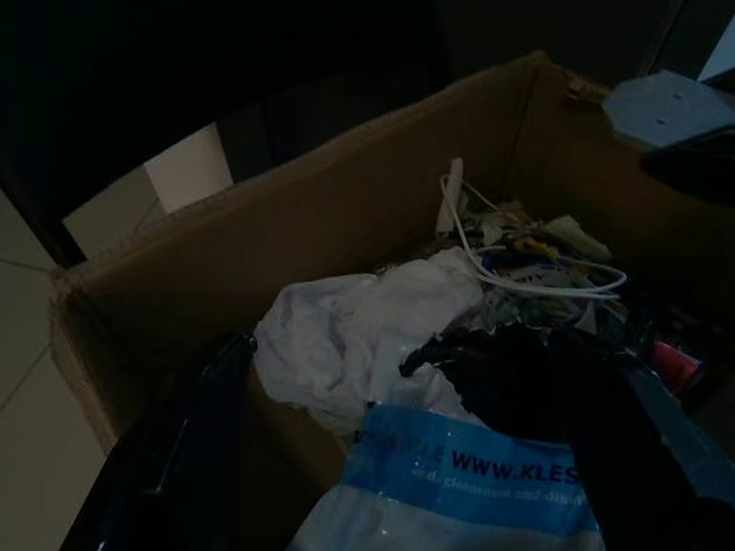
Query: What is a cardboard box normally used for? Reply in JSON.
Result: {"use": "storing or carrying things"}
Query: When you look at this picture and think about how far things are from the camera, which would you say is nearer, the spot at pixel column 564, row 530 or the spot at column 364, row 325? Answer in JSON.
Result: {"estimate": "spot at pixel column 564, row 530"}
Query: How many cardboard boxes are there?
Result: One
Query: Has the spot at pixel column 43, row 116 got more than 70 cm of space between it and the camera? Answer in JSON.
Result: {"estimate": false}
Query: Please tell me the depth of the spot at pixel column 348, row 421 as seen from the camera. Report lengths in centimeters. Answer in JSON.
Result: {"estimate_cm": 36.9}
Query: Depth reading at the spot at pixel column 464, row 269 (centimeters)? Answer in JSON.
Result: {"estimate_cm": 40.3}
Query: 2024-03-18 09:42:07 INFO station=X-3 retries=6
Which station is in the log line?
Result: The station is X-3.
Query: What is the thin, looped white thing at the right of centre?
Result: A white cable or cord
